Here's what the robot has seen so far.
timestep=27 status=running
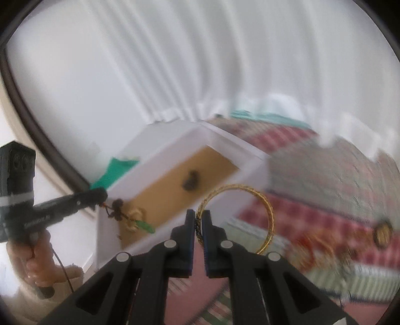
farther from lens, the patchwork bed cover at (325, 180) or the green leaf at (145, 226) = The green leaf.
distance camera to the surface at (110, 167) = 0.768m.
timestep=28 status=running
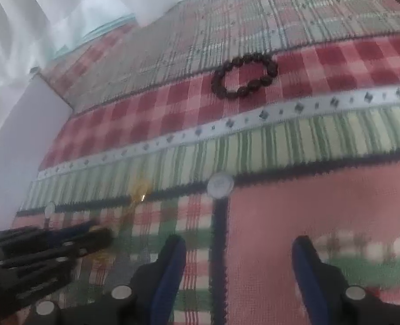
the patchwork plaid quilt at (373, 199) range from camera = 0.161m.
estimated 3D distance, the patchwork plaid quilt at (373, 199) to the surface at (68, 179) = 0.344m.
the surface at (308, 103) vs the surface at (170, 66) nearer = The surface at (308, 103).
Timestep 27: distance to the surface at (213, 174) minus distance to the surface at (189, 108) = -0.291m.
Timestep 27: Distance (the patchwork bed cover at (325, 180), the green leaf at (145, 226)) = 0.508m.
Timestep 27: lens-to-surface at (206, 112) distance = 0.681m.
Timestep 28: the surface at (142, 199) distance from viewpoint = 0.255m.
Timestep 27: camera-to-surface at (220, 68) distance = 0.472m.
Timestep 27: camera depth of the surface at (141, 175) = 0.519m.
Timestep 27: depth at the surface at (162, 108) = 0.905m.
